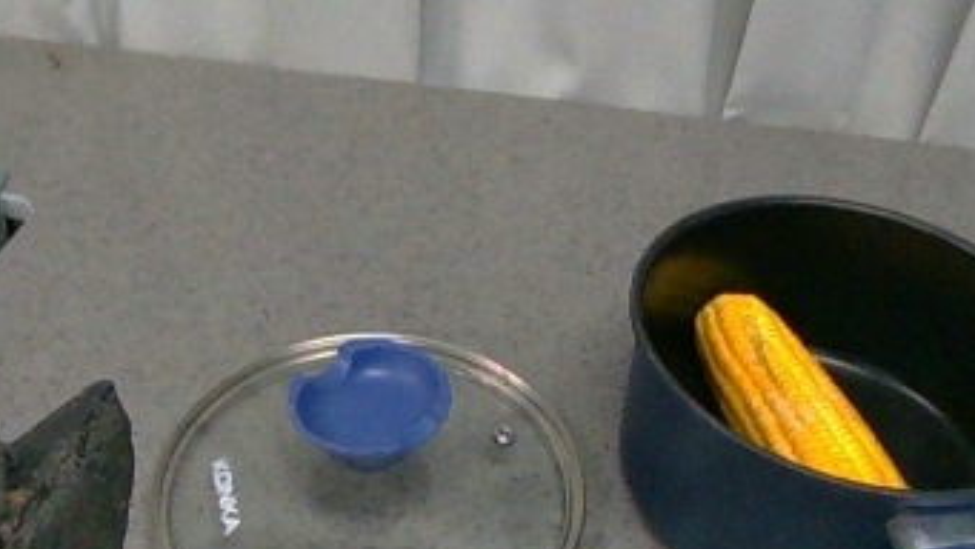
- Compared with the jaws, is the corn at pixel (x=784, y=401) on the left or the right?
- Right.
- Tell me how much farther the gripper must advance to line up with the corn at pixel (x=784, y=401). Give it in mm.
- Roughly 257 millimetres.
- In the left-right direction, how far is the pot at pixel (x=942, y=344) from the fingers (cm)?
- Right 18.3 centimetres.
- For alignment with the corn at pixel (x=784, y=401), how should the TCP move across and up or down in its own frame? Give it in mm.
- Right 99 millimetres; down 205 millimetres.
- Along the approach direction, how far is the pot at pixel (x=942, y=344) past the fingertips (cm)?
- Roughly 31.9 centimetres.
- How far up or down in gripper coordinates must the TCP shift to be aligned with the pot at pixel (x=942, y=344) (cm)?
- Down 22.4 centimetres.
